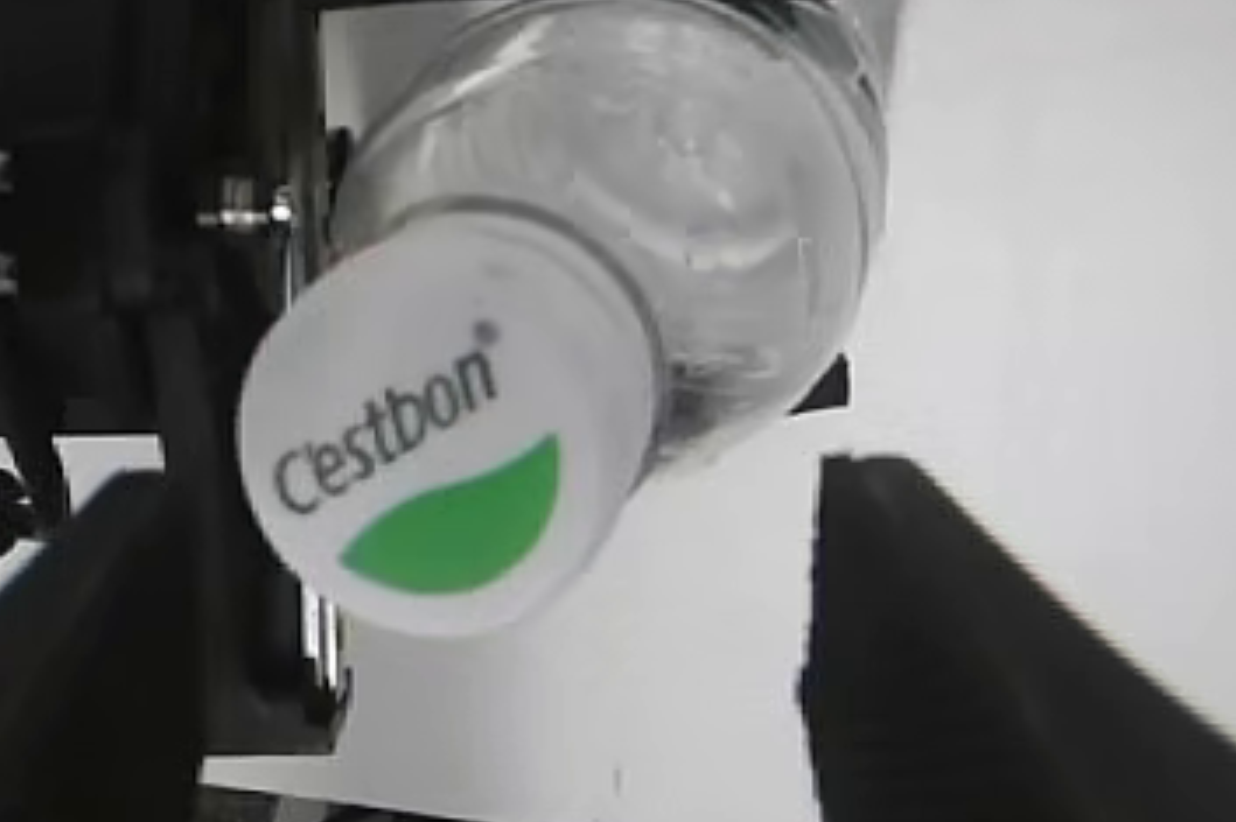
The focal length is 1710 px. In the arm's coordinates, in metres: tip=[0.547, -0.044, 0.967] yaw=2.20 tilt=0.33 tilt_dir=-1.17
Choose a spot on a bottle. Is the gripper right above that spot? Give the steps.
Bottle: pixel (467, 449)
Going straight down, the gripper lands at: (565, 490)
Gap right in the picture: about -0.008 m
Gap up in the picture: about 0.002 m
Picture right, in the arm's axes = (cos(yaw), sin(yaw)) = (cos(2.20), sin(2.20)) = (-0.589, 0.808)
Picture up, in the arm's axes = (-sin(yaw), cos(yaw)) = (-0.808, -0.589)
Move = gap right * picture right + gap up * picture up = -0.008 * (-0.589, 0.808) + 0.002 * (-0.808, -0.589) = (0.003, -0.008) m
Target = tip + move = (0.547, -0.044) + (0.003, -0.008) = (0.550, -0.052) m
Distance to move = sqrt(0.003^2 + (-0.008)^2) = 0.009 m
Lined up (within 0.02 m)? 0.009 < 0.02, so yes
